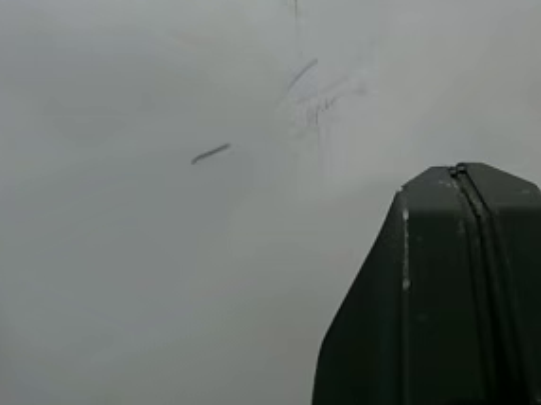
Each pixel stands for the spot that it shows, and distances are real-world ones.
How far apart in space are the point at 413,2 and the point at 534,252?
0.092 m

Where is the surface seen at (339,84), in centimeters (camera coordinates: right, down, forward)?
(1.3, -2.2, 13.6)

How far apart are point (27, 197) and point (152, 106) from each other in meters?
0.022

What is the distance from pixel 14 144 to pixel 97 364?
3.3 centimetres

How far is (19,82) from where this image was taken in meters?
0.098

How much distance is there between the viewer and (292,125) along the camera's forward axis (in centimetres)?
12.9

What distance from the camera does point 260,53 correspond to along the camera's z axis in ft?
0.404

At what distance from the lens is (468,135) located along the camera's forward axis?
0.167 metres

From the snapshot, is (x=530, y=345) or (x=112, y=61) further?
(x=112, y=61)

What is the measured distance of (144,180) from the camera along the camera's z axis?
0.364 ft

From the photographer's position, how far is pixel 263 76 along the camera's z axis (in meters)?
0.124

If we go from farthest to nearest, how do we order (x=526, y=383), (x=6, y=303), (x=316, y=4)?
(x=316, y=4) > (x=6, y=303) > (x=526, y=383)

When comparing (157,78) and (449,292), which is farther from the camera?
(157,78)

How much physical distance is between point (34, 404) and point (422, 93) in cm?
9.3

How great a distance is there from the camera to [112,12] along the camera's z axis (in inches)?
4.13

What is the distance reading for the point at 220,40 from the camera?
4.63 inches

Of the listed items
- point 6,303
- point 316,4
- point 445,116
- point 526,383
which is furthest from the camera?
point 445,116

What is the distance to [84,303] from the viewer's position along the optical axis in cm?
10.7

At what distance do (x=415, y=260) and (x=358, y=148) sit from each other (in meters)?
0.074

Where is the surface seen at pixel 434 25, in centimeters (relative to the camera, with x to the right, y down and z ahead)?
(3.5, -3.8, 15.4)

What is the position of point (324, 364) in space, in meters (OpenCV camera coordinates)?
(0.005, 0.015, 0.071)

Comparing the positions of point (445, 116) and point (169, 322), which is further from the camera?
point (445, 116)

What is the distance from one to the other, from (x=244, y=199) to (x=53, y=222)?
0.032 metres
